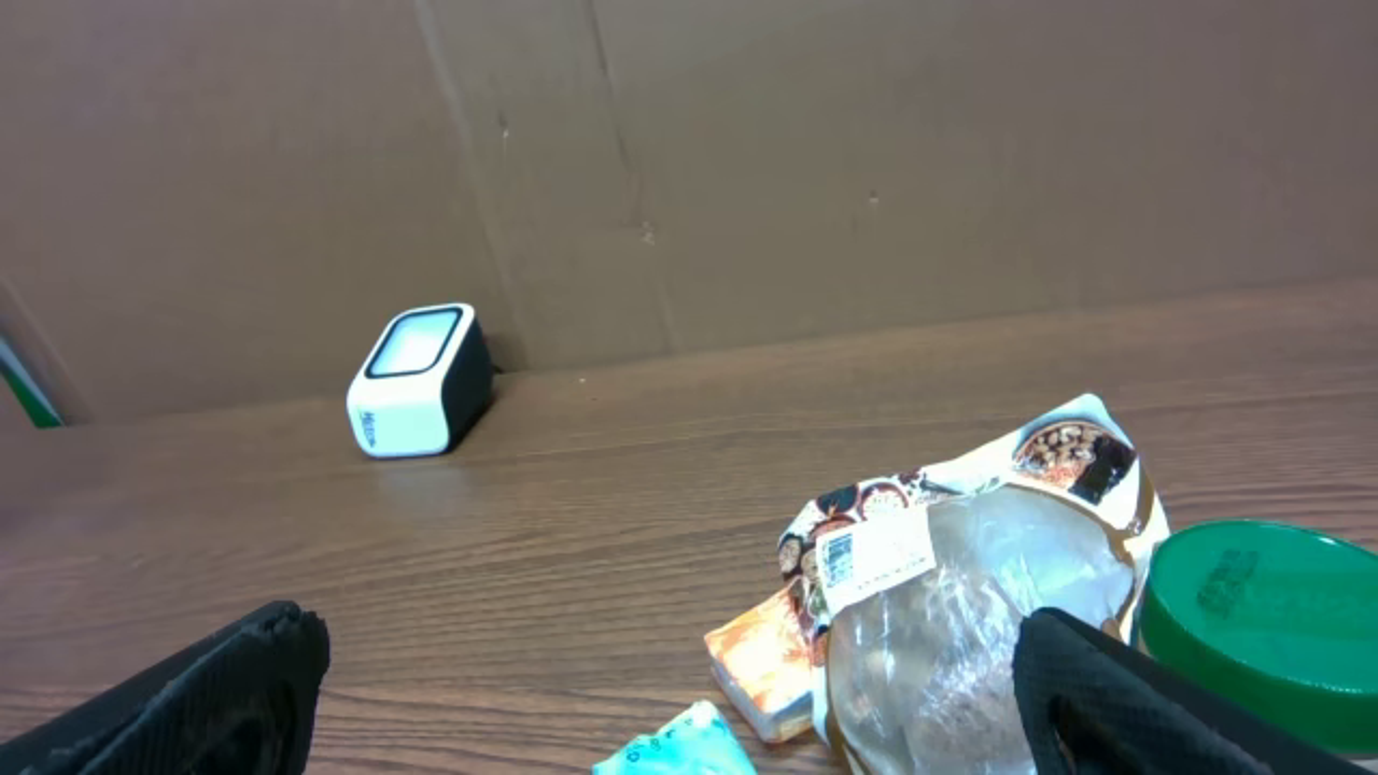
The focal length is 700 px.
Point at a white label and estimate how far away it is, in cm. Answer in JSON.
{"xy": [873, 552], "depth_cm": 26.6}
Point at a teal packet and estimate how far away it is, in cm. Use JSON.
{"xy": [685, 739], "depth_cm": 25.5}
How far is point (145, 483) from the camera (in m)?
0.639
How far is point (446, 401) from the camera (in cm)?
55.5
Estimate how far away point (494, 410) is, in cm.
62.3
